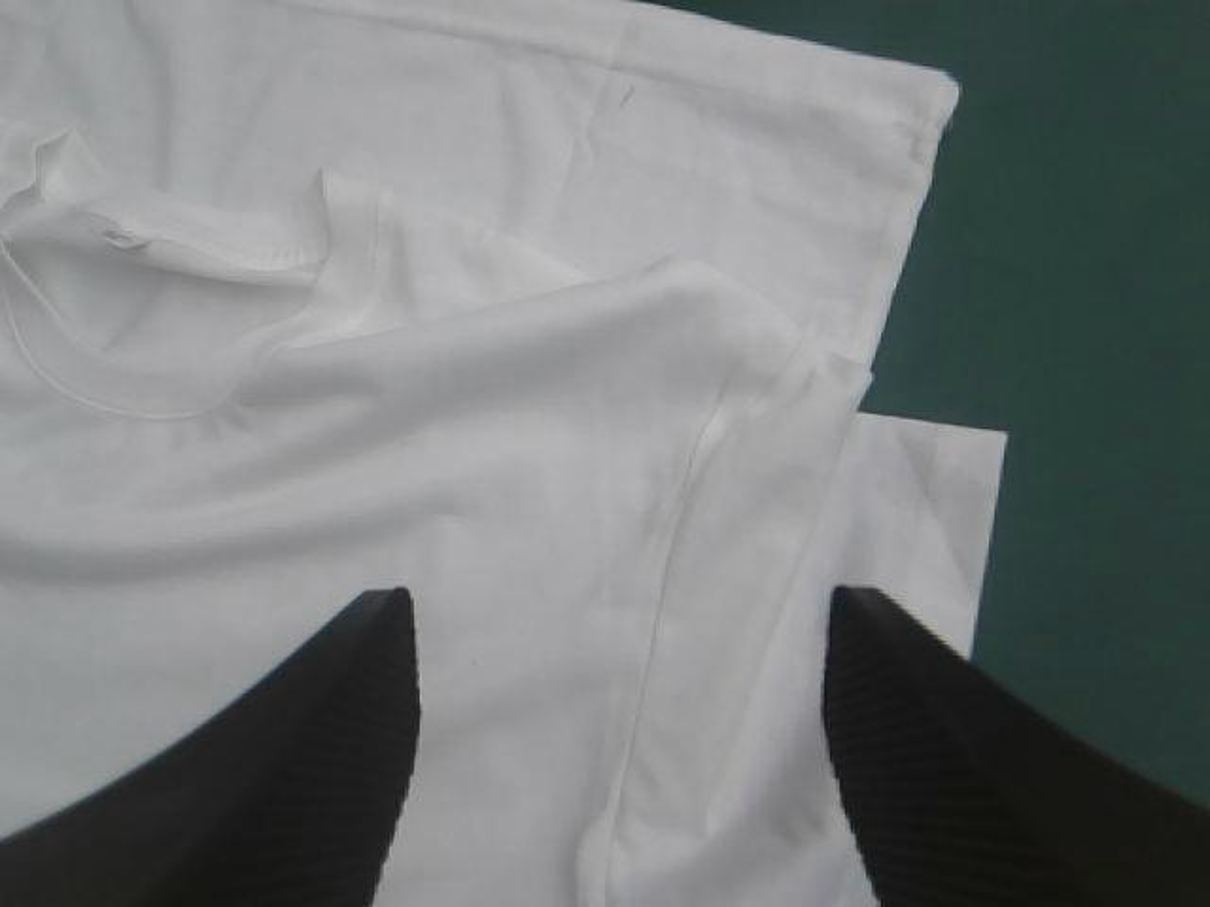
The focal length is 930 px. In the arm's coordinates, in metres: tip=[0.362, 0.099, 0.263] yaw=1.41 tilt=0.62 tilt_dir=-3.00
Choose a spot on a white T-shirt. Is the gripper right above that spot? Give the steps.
White T-shirt: pixel (518, 452)
Where the gripper would land: (723, 641)
Gap right in the image ≈ -0.071 m
Gap up in the image ≈ 0.062 m
Image right, in the arm's axes = (cos(yaw), sin(yaw)) = (cos(1.41), sin(1.41)) = (0.160, 0.987)
Image up, in the arm's axes = (-sin(yaw), cos(yaw)) = (-0.987, 0.160)
Move = gap right · image right + gap up · image up = -0.071 · (0.160, 0.987) + 0.062 · (-0.987, 0.160) = (-0.073, -0.060) m
Target = tip + move = (0.362, 0.099) + (-0.073, -0.060) = (0.289, 0.039) m
Distance to move = √((-0.073)² + (-0.060)²) = 0.094 m
Lined up (within 0.02 m)? 0.094 ≥ 0.02, so no
